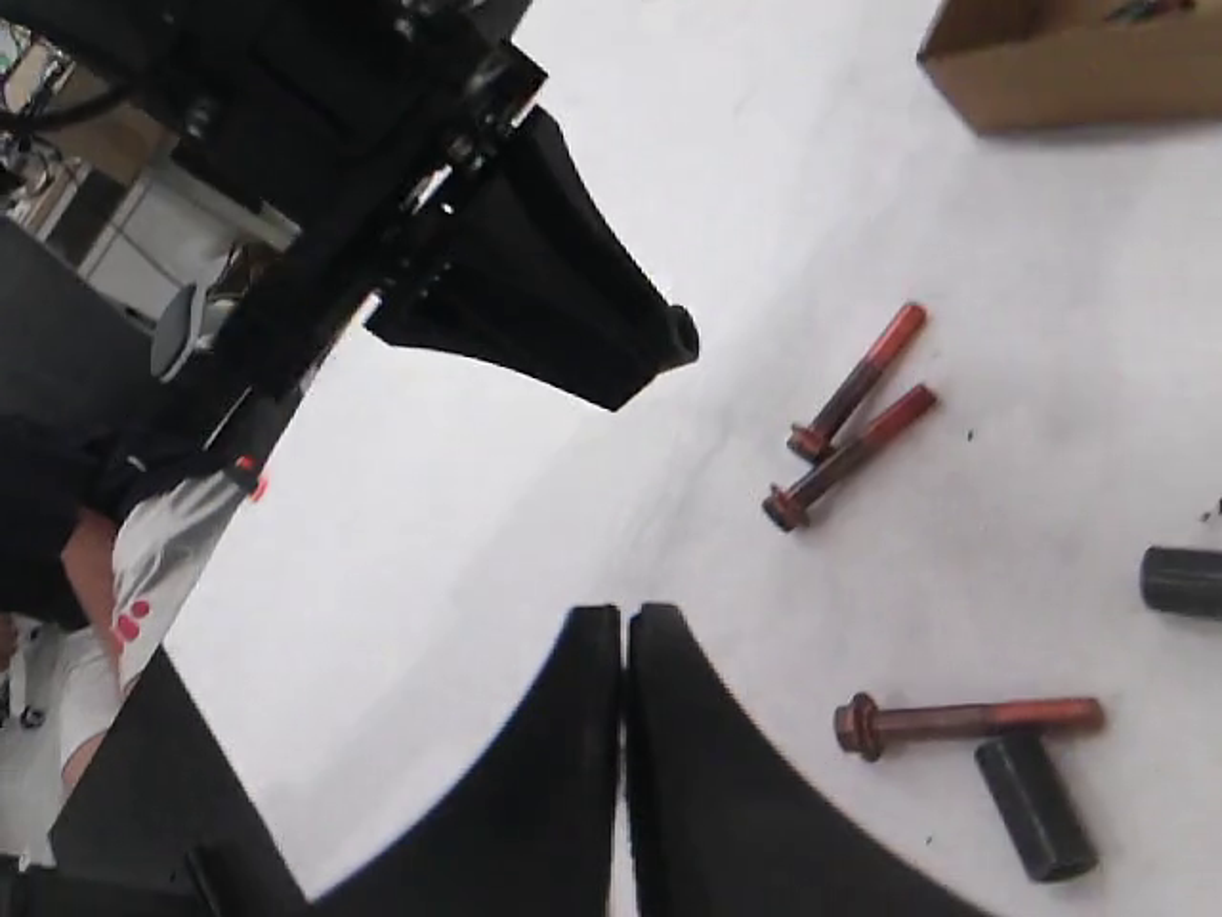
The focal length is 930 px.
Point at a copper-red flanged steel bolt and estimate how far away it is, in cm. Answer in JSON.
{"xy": [808, 440], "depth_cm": 33.5}
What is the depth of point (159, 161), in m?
2.081
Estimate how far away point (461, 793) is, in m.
0.077
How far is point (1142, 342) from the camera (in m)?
0.284
